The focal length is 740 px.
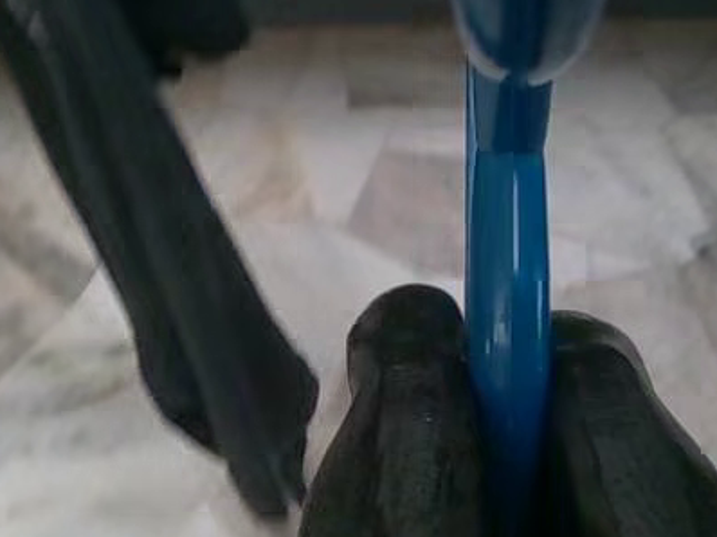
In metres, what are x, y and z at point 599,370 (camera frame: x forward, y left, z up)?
(0.072, -0.024, -0.010)

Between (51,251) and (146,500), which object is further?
(51,251)

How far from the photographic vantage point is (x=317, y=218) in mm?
1133

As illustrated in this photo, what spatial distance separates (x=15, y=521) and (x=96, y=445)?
0.364ft

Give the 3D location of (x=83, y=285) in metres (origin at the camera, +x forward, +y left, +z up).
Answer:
(1.078, 0.389, -0.024)

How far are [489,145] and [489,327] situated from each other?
0.019m

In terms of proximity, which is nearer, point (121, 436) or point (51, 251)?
point (121, 436)

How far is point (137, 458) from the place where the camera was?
0.883 meters

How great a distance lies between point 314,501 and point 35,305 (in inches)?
42.87

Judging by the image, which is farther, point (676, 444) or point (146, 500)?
point (146, 500)

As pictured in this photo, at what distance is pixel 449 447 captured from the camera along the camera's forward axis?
6.4 centimetres

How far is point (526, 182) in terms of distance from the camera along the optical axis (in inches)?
2.97

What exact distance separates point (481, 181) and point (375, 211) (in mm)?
1057

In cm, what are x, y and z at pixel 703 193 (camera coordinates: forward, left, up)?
(110.0, -53.9, 11.7)

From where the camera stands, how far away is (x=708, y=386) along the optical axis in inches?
34.41

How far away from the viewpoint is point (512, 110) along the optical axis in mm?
70

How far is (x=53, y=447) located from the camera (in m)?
0.903

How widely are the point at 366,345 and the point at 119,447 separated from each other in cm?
88.3

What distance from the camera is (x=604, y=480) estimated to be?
6.1cm

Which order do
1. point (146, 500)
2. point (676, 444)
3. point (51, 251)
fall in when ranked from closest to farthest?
point (676, 444) < point (146, 500) < point (51, 251)

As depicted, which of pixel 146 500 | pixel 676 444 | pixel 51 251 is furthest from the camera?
pixel 51 251

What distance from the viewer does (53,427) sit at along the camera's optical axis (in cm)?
92.2

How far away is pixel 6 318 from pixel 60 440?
0.763 ft
